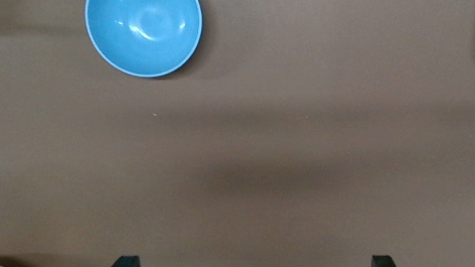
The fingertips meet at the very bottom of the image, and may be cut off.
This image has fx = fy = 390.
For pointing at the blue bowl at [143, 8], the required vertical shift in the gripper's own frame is up.
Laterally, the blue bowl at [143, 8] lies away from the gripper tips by 6 inches left.
